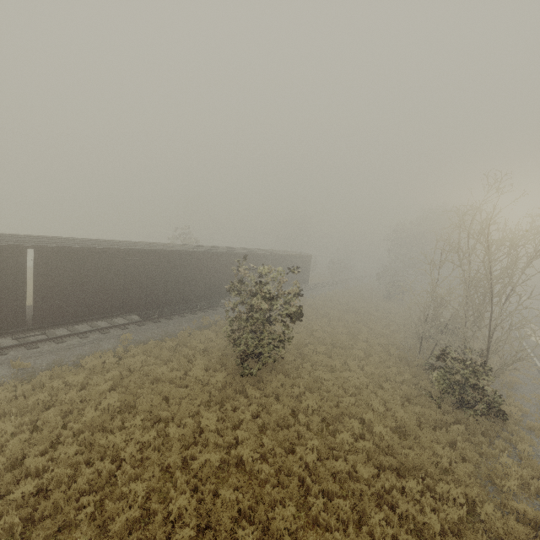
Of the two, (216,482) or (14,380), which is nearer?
(216,482)

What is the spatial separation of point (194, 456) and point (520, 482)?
9.96 meters

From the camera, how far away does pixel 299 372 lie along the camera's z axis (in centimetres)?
1415

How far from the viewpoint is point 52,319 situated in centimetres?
1219

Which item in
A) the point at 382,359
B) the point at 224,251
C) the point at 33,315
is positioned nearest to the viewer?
the point at 33,315

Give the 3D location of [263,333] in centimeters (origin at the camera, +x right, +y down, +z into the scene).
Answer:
(-29, 288, 1222)

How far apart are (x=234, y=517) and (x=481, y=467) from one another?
846cm

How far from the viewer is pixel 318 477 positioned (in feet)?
25.5

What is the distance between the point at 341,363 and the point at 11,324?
1577cm

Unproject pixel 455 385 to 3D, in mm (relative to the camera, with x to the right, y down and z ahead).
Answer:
(7915, 4922, 11539)

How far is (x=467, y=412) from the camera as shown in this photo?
1139 centimetres

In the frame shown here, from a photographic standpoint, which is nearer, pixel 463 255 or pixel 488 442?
pixel 488 442

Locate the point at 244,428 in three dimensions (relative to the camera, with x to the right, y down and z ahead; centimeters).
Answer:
(-89, 549, 938)

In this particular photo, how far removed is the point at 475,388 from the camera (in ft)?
35.9

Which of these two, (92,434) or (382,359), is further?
(382,359)

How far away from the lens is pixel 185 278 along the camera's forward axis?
17.9 metres

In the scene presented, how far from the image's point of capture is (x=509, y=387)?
15.0m

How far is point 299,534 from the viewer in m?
6.24

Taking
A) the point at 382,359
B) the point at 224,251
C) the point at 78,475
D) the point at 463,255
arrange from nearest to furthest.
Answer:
the point at 78,475
the point at 463,255
the point at 382,359
the point at 224,251

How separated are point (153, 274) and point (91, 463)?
10035 millimetres

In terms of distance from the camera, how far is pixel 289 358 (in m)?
15.4

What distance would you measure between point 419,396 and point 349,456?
568 cm
